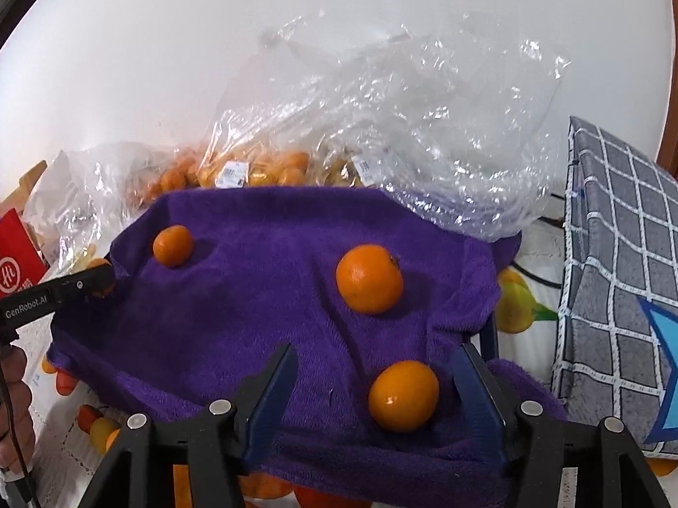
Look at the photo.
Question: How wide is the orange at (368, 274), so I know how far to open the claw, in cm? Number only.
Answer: 3.7

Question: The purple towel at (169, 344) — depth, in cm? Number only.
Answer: 17.1

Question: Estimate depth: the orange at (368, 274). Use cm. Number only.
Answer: 16.8

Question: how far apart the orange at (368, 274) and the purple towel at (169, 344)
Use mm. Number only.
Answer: 149

